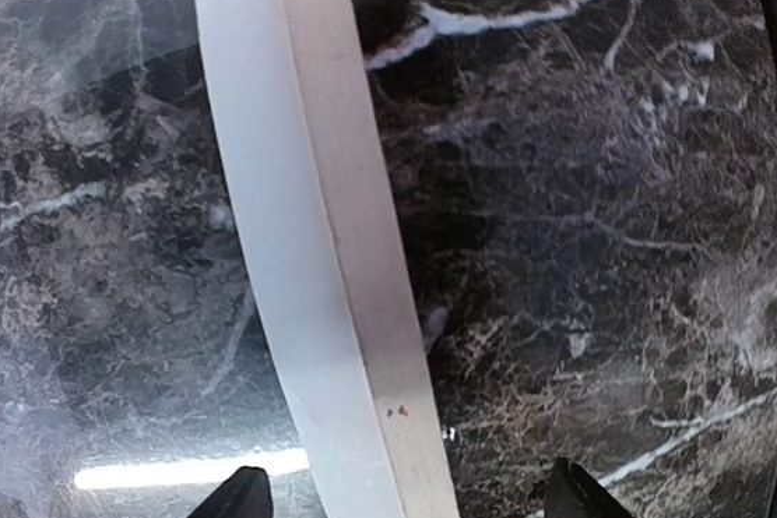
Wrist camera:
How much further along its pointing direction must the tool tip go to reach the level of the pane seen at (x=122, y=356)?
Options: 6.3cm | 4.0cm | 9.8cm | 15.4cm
4.0cm
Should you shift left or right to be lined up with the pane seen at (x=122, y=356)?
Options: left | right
left
